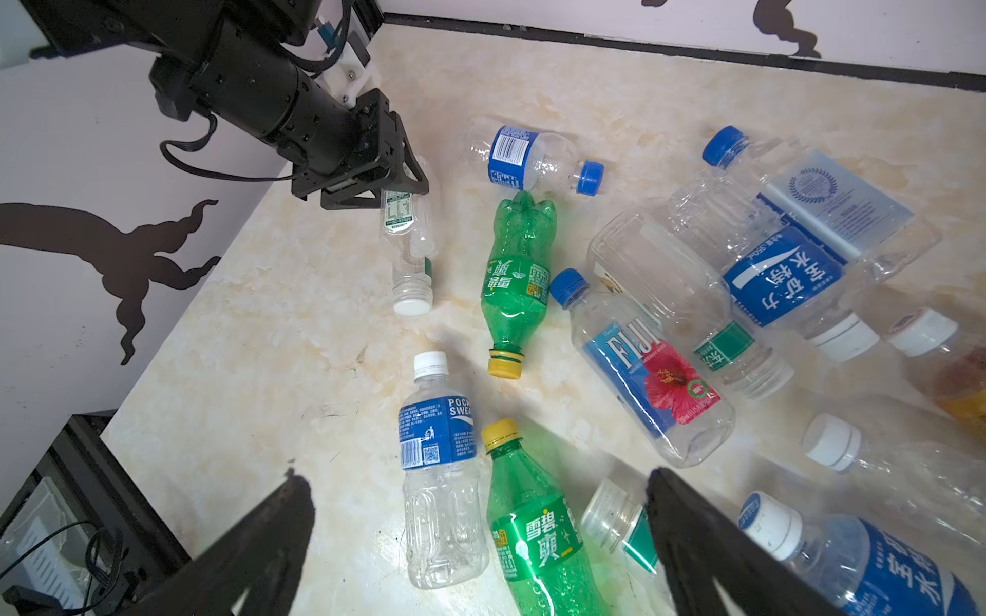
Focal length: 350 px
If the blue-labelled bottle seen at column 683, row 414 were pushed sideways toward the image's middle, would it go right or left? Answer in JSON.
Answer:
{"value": "left"}
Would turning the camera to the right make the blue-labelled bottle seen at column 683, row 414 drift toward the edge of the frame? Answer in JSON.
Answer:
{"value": "no"}
